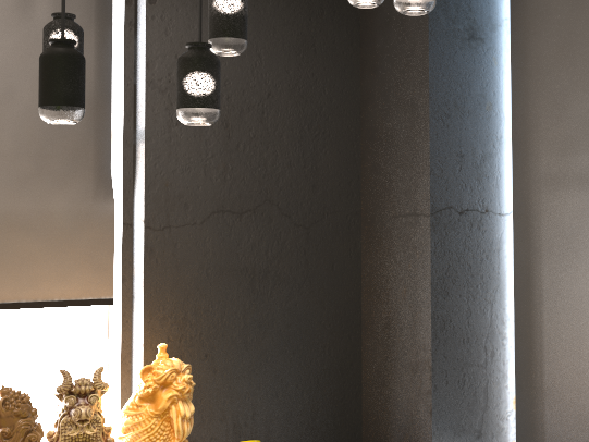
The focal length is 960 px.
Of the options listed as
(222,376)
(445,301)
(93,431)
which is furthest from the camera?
(222,376)

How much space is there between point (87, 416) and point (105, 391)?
0.47 ft

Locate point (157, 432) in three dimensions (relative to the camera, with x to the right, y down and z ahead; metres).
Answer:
(-0.55, 0.85, 4.03)

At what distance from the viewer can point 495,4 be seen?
174 inches

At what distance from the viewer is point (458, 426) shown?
4334 mm

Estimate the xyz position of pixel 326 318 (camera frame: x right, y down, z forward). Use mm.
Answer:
(161, 483, 4832)

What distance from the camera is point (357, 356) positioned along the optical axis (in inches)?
193

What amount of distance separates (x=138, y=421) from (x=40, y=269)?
3.08ft

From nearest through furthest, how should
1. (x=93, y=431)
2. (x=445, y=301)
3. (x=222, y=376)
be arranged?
(x=93, y=431), (x=445, y=301), (x=222, y=376)

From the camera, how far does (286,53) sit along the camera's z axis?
475cm

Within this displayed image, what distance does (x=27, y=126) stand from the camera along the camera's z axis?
14.8 feet

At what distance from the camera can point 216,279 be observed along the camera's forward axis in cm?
461

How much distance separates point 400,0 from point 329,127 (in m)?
20.5

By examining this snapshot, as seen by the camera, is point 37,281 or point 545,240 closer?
point 545,240

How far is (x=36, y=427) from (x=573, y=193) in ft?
7.78

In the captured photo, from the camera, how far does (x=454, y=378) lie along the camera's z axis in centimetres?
432

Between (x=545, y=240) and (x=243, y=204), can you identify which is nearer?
(x=545, y=240)

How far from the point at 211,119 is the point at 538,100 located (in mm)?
27292

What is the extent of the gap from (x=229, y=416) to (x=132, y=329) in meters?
0.61

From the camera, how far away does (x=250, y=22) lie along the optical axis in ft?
15.3

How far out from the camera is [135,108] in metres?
4.64

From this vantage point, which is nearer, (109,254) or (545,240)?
(545,240)

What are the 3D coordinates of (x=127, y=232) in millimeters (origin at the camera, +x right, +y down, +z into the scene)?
(-782, 50, 4669)
